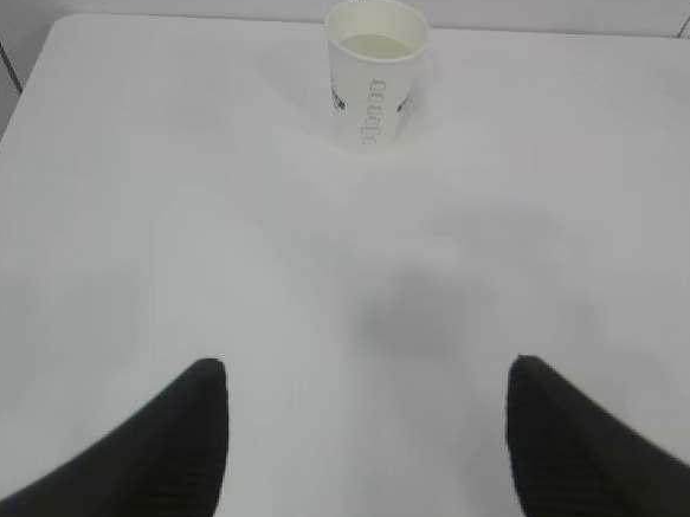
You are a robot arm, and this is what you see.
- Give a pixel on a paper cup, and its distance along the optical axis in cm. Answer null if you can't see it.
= (375, 71), 38 centimeters
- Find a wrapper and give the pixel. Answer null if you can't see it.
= null
